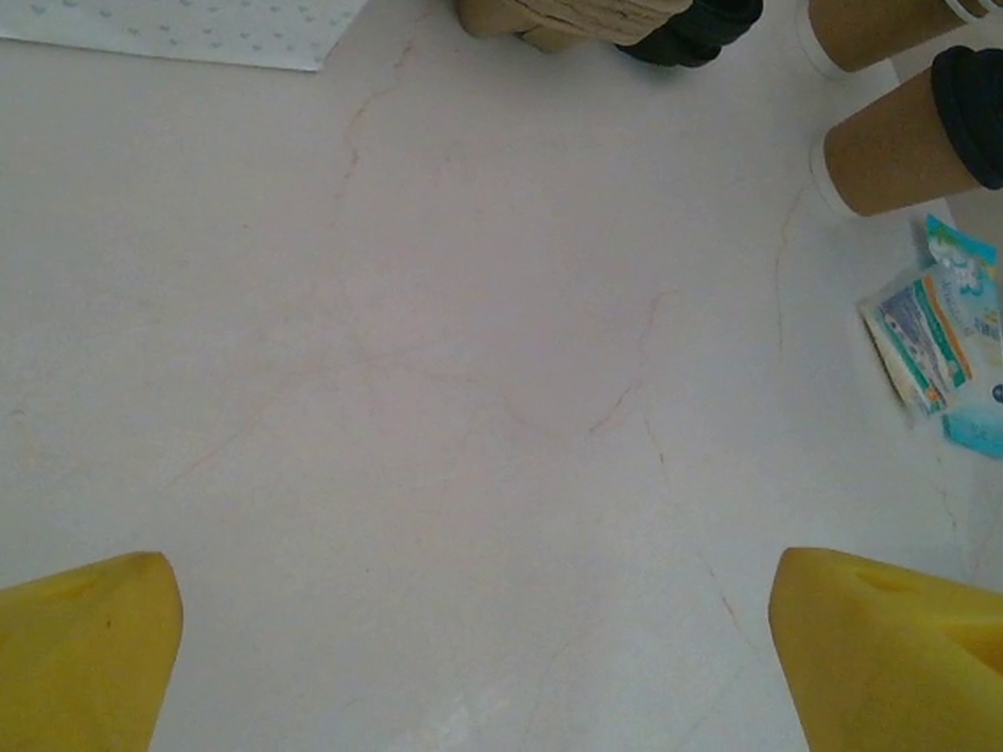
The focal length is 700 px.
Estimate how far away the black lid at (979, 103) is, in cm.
40.1
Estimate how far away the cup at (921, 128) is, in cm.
42.4
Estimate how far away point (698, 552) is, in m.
0.315
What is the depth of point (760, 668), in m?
0.318
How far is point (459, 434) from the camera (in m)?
0.261
